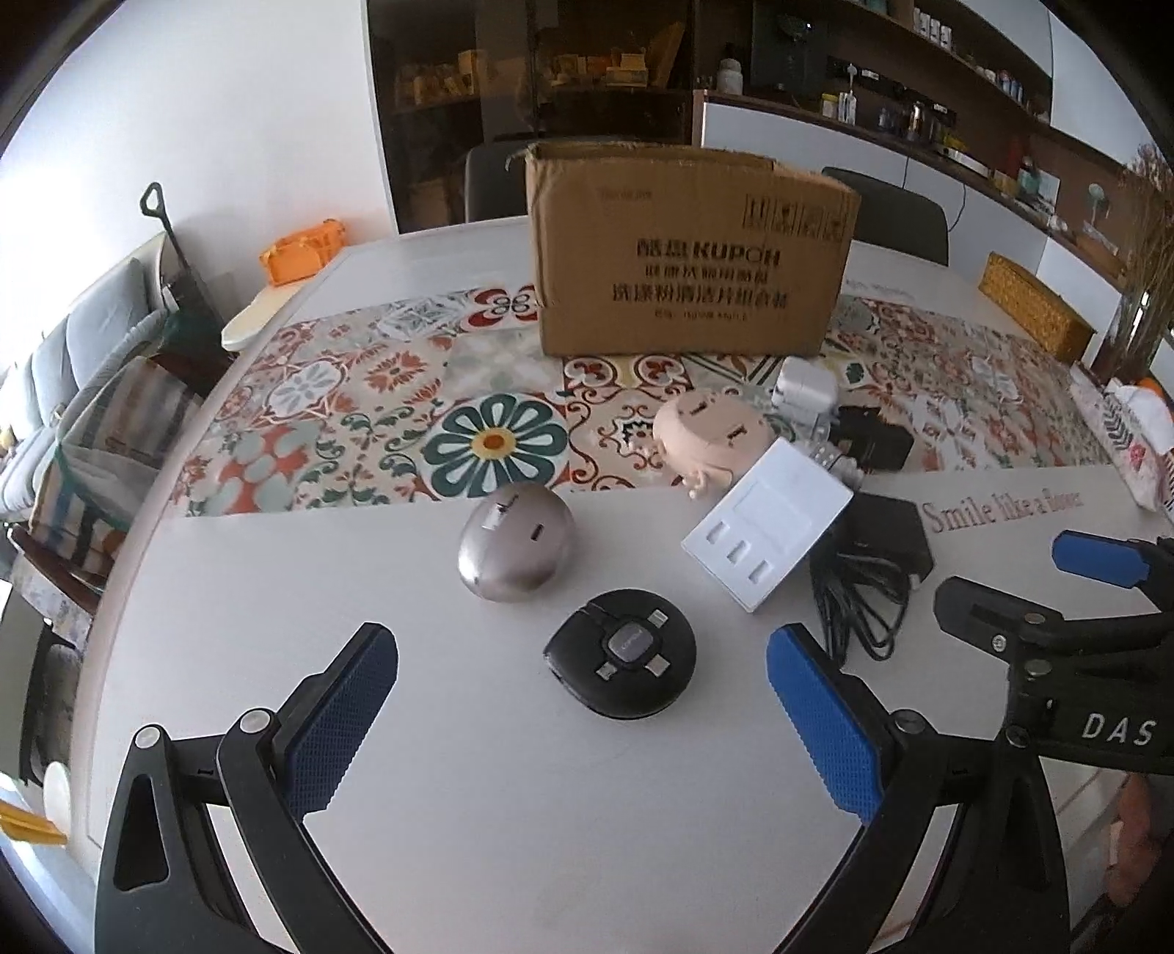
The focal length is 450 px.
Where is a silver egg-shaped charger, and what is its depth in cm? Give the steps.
Location: (516, 540)
Endpoints: (461, 579), (565, 504)
Apparent size = sqrt((565 - 461)^2 + (579 - 504)^2) = 128 px
Actual size ≈ 5.9 cm
Distance = focal length * actual size / apparent size = 450 * 5.9 / 128 = 20.7 cm
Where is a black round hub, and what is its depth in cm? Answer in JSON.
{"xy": [622, 661], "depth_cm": 16.0}
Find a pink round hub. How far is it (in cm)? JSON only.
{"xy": [709, 434], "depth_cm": 22.4}
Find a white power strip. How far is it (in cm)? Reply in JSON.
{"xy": [771, 536], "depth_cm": 19.3}
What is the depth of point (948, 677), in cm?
16.3
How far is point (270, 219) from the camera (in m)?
1.169
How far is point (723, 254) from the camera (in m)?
0.268
